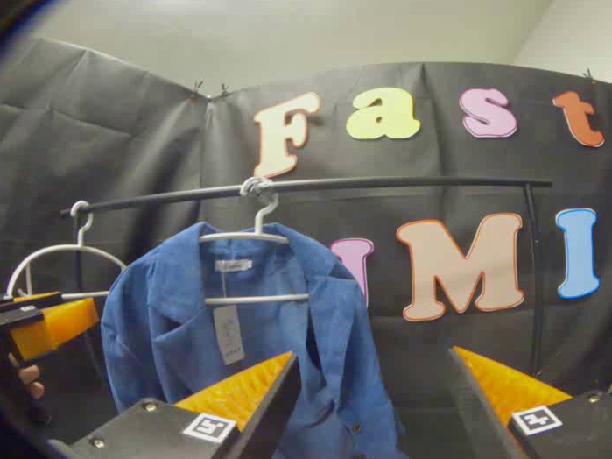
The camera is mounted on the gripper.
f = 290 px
[request] Now determine: the surface at [318, 376] or the surface at [597, 196], which is farther from the camera?
[reply] surface at [597, 196]
[request] camera to the surface at [296, 285] distance pls
I need it in centimetres. Digits only.
[reply] 38.9
[request] Of the surface at [401, 268] and the jacket located at [251, 337], which lies nearer to the camera?
[reply] jacket located at [251, 337]
[request] The surface at [528, 310]: less than 20 centimeters from camera? Write 1 for yes and 0 for no.
[reply] 0
[request] Looking at this photo, what's the depth of the surface at [520, 359]? I need it in centimetres. Digits only.
[reply] 54.3
